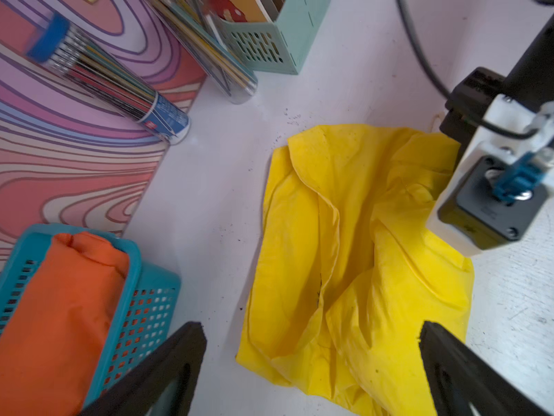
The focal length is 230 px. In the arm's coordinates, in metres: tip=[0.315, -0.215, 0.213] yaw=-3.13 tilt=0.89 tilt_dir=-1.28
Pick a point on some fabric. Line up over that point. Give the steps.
Fabric: at (351, 311)
Where the gripper would land: (357, 317)
Offset right in the image: about -0.006 m
Offset up in the image: about 0.004 m
Image right, in the arm's axes = (cos(yaw), sin(yaw)) = (cos(-3.13), sin(-3.13)) = (-1.000, -0.012)
Image up, in the arm's axes = (-sin(yaw), cos(yaw)) = (0.012, -1.000)
Move = offset right * image right + offset up * image up = -0.006 * (-1.000, -0.012) + 0.004 * (0.012, -1.000) = (0.006, -0.004) m
New position = tip + move = (0.315, -0.215) + (0.006, -0.004) = (0.321, -0.219) m
Length of the move = sqrt(0.006^2 + (-0.004)^2) = 0.007 m
Already lined up (within 0.02 m)? 0.007 < 0.02, so yes
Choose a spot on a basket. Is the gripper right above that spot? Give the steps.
Basket: at (145, 306)
Where the gripper would land: (357, 317)
Offset right in the image: about -0.264 m
Offset up in the image: about 0.007 m
Image right, in the arm's axes = (cos(yaw), sin(yaw)) = (cos(-3.13), sin(-3.13)) = (-1.000, -0.012)
Image up, in the arm's axes = (-sin(yaw), cos(yaw)) = (0.012, -1.000)
Move = offset right * image right + offset up * image up = -0.264 * (-1.000, -0.012) + 0.007 * (0.012, -1.000) = (0.264, -0.004) m
New position = tip + move = (0.315, -0.215) + (0.264, -0.004) = (0.579, -0.219) m
Length of the move = sqrt(0.264^2 + (-0.004)^2) = 0.264 m
Lined up (within 0.02 m)? 0.264 >= 0.02, so no
